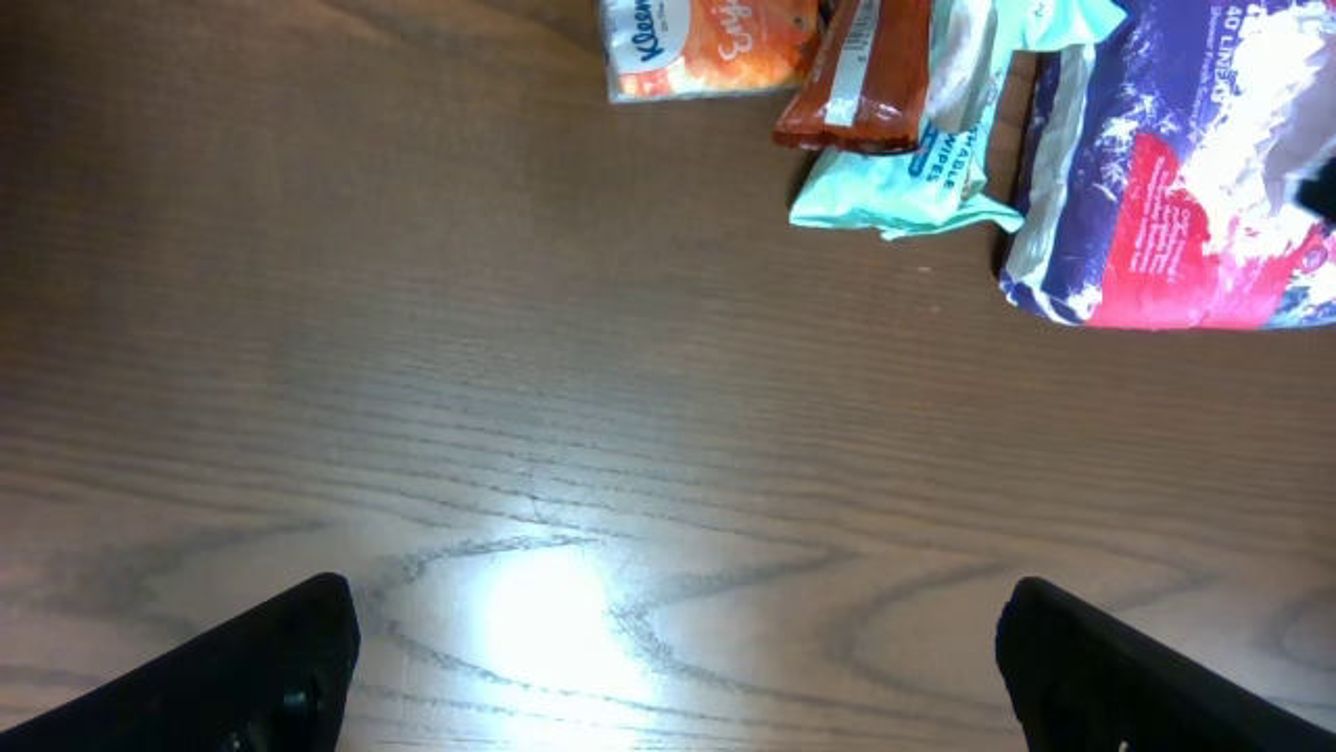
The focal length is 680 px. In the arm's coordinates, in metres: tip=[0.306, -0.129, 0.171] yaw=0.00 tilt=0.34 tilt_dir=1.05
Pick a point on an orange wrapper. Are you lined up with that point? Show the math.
Orange wrapper: at (694, 49)
Where the gripper would land: (593, 387)
Offset right in the picture ≈ 0.031 m
Offset up in the picture ≈ 0.118 m
Picture right, in the arm's axes = (cos(yaw), sin(yaw)) = (cos(0.00), sin(0.00)) = (1.000, 0.000)
Picture up, in the arm's axes = (-sin(yaw), cos(yaw)) = (0.000, 1.000)
Move = offset right × picture right + offset up × picture up = 0.031 × (1.000, 0.000) + 0.118 × (0.000, 1.000) = (0.031, 0.118) m
New position = tip + move = (0.306, -0.129) + (0.031, 0.118) = (0.337, -0.011) m
Length of the move = √(0.031² + 0.118²) = 0.122 m
Lined up (within 0.02 m)? 0.122 ≥ 0.02, so no
